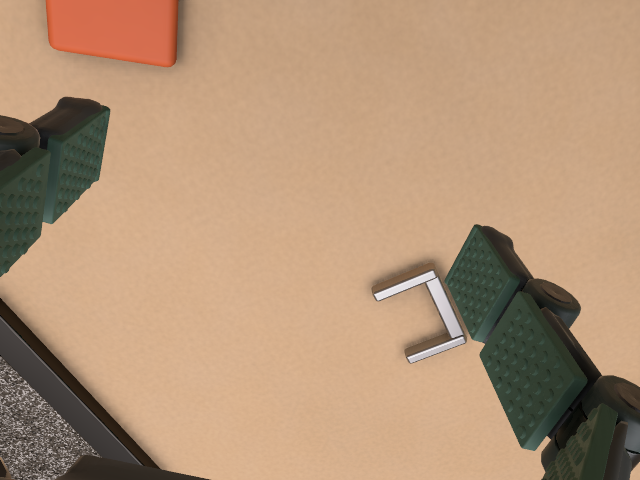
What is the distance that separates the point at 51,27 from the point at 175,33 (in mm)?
78

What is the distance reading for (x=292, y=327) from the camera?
48.0 cm

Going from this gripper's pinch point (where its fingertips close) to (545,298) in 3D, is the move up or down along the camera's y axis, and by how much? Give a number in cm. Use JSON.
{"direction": "down", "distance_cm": 2.5}

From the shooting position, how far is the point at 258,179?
0.413 metres

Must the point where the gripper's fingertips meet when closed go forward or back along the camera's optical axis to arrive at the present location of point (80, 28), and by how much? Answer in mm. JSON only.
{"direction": "forward", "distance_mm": 176}

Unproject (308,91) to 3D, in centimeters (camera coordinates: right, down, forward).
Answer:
(-0.8, -10.5, 38.2)

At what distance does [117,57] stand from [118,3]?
33mm

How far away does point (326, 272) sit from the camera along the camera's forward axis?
0.454 metres

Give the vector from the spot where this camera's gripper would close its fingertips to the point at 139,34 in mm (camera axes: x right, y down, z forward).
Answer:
(-107, -124, 179)

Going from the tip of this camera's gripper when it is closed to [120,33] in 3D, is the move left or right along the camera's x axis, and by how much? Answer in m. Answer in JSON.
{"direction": "left", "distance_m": 0.119}

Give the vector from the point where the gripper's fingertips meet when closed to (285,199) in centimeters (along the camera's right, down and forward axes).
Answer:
(-1.8, -2.3, 25.1)

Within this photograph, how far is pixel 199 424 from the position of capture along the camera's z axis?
53.4 cm

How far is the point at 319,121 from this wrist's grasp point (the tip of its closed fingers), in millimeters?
236

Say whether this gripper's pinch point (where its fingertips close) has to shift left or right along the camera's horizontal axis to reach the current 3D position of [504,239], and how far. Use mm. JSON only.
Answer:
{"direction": "right", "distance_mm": 68}

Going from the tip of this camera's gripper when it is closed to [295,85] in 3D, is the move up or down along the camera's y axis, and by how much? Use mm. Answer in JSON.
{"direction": "up", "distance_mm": 100}

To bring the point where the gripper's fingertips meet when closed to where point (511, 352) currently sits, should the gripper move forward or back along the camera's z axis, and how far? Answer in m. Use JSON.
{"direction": "back", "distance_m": 0.027}

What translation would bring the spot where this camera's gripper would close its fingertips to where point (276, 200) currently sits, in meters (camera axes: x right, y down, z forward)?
(-0.025, -0.022, 0.252)

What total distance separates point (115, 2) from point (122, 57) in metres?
0.033

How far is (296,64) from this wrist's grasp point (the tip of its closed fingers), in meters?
0.232

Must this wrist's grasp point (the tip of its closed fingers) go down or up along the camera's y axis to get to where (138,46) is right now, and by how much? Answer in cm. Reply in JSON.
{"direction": "up", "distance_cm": 11.7}
